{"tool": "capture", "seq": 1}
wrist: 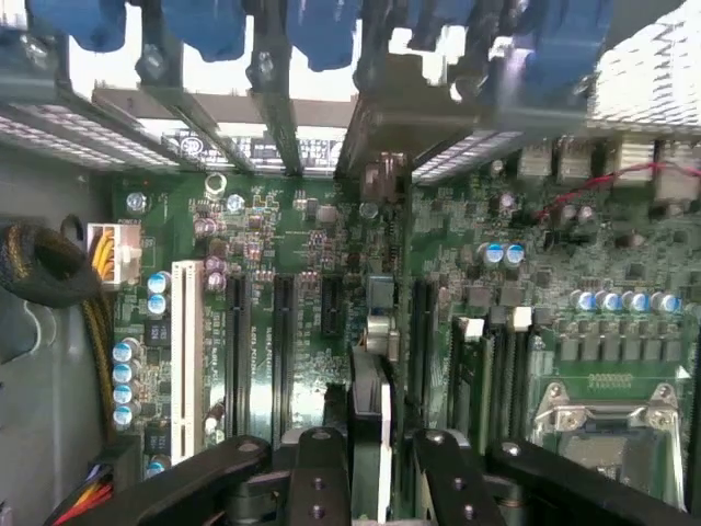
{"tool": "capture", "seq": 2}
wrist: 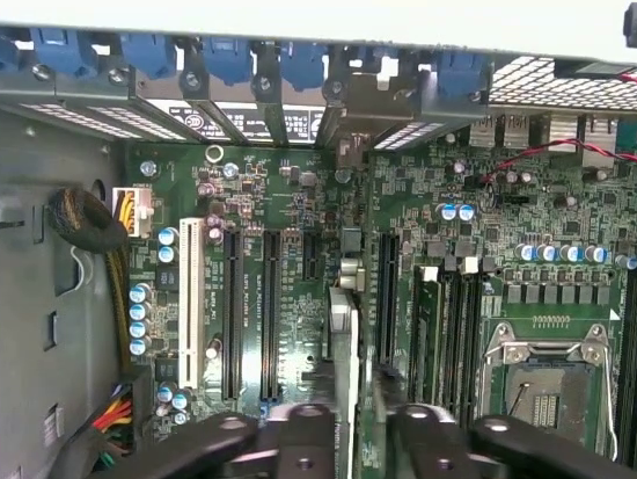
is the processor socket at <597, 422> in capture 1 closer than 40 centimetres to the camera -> Yes
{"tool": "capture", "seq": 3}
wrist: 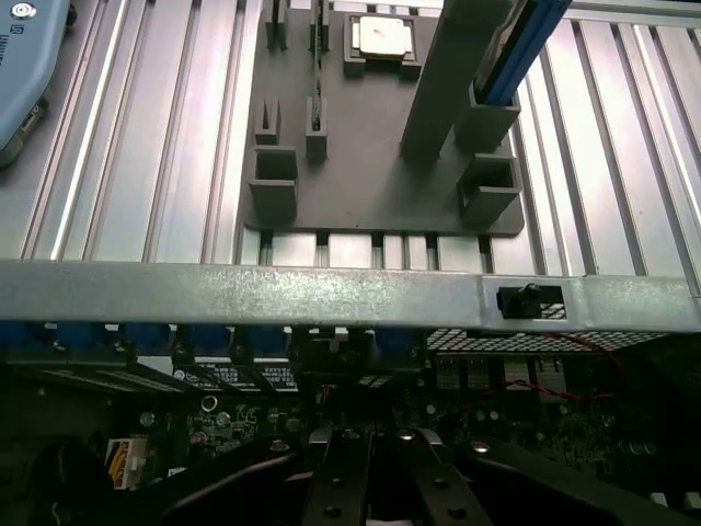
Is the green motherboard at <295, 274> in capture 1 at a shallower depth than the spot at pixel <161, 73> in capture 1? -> No
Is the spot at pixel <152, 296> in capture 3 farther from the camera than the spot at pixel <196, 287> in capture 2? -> No
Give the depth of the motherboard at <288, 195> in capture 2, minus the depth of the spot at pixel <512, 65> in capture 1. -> 15.9 centimetres
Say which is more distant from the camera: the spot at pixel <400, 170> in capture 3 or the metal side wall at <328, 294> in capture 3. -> The spot at pixel <400, 170> in capture 3
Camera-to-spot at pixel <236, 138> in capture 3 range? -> 33.9 centimetres
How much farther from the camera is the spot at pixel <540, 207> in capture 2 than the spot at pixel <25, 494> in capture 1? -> 10.1 centimetres
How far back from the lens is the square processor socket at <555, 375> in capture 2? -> 25.3 centimetres
